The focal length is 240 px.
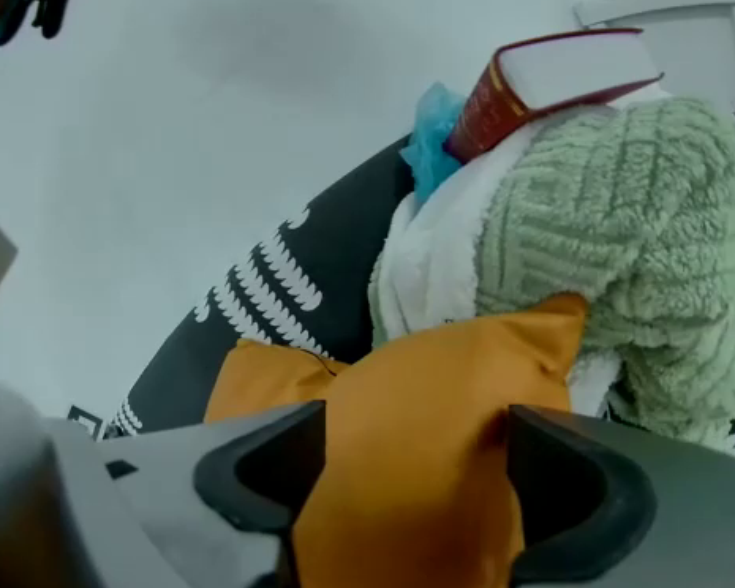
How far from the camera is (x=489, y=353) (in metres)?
0.114

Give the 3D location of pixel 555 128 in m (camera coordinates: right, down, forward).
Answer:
(0.122, -0.113, 0.108)

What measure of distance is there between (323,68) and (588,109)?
435 mm

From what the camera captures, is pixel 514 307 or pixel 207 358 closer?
pixel 514 307

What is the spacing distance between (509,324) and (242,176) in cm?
47.8

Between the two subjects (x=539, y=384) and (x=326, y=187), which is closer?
(x=539, y=384)

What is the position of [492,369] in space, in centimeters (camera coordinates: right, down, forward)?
(6.3, 4.0, 10.8)

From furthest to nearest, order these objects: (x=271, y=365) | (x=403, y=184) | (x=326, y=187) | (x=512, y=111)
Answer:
(x=326, y=187) → (x=403, y=184) → (x=271, y=365) → (x=512, y=111)

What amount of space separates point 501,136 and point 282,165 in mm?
377

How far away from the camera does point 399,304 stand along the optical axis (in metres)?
0.298

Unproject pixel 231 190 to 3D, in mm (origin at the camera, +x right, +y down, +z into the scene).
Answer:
(-258, -186, 405)

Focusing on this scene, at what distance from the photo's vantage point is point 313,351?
45.2 centimetres

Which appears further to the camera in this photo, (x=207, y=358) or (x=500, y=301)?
(x=207, y=358)

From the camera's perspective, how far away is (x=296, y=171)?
1.347ft

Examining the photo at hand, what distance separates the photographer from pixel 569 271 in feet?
0.335

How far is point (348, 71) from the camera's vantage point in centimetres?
34.0

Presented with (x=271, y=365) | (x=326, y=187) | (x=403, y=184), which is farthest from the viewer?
(x=326, y=187)

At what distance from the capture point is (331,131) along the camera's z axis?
38.8 centimetres

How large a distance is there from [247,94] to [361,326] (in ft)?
1.542

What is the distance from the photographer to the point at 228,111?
1.120ft

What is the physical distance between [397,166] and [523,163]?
0.291 meters

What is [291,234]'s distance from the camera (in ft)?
1.327

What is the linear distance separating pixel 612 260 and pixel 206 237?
1.869 feet
